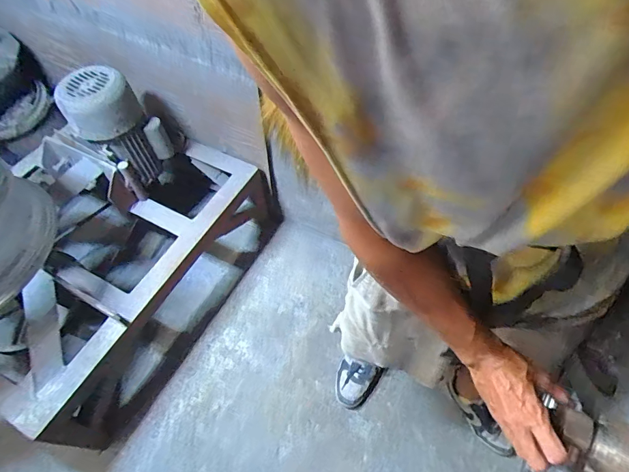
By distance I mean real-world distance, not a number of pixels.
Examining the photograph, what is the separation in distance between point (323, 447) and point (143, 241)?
939 millimetres

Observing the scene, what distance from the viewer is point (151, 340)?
1.24 m

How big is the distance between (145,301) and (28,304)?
0.25 m

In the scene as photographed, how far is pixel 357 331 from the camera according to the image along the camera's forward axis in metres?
0.73

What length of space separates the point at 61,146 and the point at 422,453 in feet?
4.59

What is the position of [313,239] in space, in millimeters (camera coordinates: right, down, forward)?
(-4, 12, 1489)

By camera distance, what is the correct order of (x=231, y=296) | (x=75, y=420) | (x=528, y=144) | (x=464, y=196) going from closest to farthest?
(x=528, y=144) < (x=464, y=196) < (x=75, y=420) < (x=231, y=296)

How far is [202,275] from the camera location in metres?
1.37

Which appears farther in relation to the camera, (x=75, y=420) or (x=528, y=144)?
(x=75, y=420)

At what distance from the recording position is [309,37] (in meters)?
0.20

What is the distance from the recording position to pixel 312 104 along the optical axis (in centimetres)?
23.3

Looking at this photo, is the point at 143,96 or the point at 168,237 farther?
the point at 168,237

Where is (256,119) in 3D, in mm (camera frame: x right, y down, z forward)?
(-175, -355, 1173)

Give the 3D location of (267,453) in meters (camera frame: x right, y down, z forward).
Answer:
(-0.136, 0.623, 1.109)

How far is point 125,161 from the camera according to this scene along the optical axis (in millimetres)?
1093

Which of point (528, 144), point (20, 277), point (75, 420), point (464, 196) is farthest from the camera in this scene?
point (75, 420)

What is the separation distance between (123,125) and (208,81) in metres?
0.27

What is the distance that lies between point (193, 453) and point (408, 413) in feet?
2.08

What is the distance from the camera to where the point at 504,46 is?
0.19 metres

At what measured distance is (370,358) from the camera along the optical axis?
31.92 inches

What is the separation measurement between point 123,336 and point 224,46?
2.541 feet

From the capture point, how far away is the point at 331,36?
19.5 centimetres

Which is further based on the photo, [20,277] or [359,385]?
[359,385]
